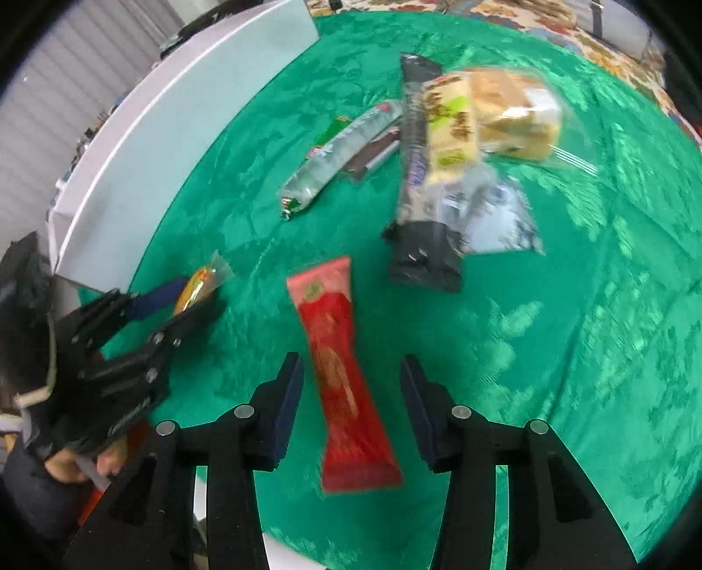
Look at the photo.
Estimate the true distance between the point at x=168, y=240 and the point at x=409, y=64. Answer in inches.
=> 11.4 in or so.
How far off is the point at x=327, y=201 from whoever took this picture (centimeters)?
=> Somewhere near 19.4 cm.
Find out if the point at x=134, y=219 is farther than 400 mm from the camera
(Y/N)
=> N.
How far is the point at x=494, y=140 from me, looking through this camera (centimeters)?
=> It's 14.5 cm away.
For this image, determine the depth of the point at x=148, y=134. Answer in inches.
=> The point at x=148, y=134 sits about 7.1 in away.
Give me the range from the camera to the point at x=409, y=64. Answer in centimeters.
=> Roughly 17.1 cm.
